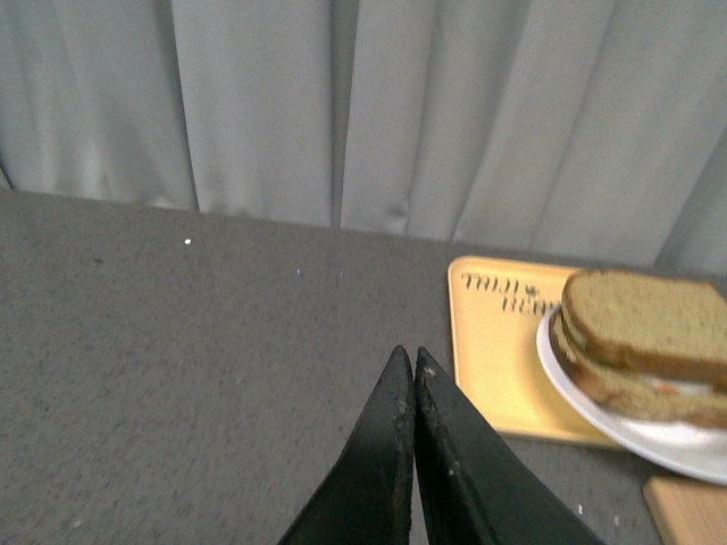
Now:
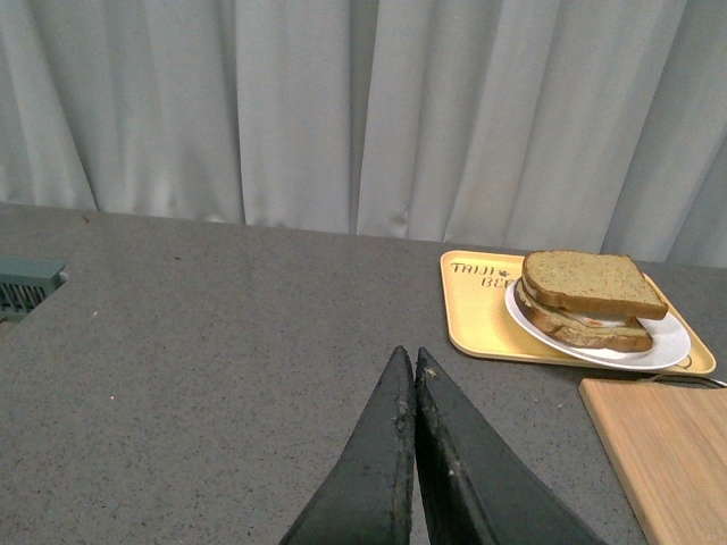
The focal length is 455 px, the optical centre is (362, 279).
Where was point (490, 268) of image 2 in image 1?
[513, 283]
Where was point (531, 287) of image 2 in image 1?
[577, 330]
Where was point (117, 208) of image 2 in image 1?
[34, 184]
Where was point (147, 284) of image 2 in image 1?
[49, 299]
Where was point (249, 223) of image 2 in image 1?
[203, 209]
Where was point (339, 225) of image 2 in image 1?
[318, 214]
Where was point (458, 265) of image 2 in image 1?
[471, 277]
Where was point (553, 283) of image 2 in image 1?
[611, 326]
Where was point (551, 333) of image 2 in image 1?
[604, 401]
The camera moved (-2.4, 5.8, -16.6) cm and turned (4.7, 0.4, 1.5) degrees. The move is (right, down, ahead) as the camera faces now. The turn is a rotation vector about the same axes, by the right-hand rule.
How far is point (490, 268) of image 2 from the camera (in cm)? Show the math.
Same point in image 1: (513, 283)
Lens distortion: small
Corrected for the turn = (513, 283) rotated by (-4.7, -0.4, -1.5) degrees = (511, 316)
Parallax in y = 316 − 268 = 48 px
Pixels from centre = 316 − 279 = 37 px
Depth = (focal length × move down − pixels from centre × move ahead) / parallax = (455 × 5.8 − 37 × (-16.6)) / 48 = (2639 − (-614.2)) / 48 = 3253.2 / 48 = 67.8 cm
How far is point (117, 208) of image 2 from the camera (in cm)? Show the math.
Same point in image 1: (34, 184)
Lens distortion: small
Corrected for the turn = (34, 184) rotated by (-4.7, -0.4, -1.5) degrees = (32, 231)
Parallax in x = 32 − 117 = -85 px
Pixels from centre = 32 − 362 = -330 px
Depth = (focal length × move right − pixels from centre × move ahead) / parallax = (455 × (-2.4) − (-330) × (-16.6)) / (-85) = (-1092 − 5478) / (-85) = -6570 / (-85) = 77.3 cm
